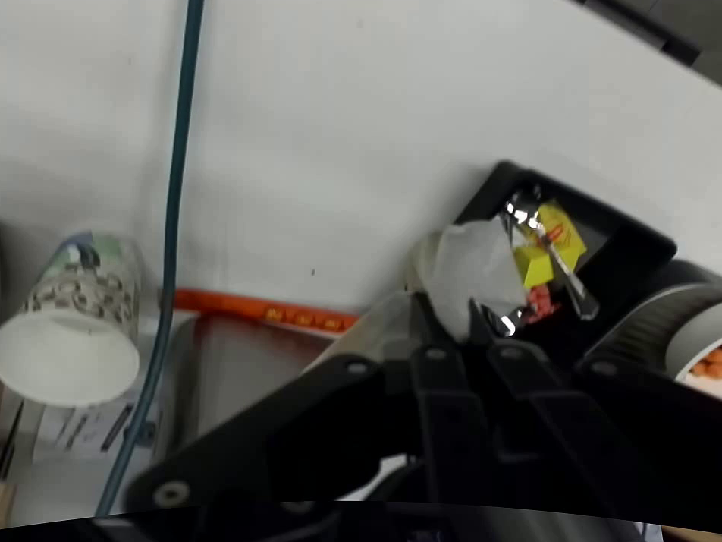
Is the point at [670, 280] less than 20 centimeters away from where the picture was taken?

no

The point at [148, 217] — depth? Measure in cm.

around 41.7 centimeters

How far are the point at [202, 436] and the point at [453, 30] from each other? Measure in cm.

around 33.7 centimeters

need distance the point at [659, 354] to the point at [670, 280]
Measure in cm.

around 7.2 centimeters

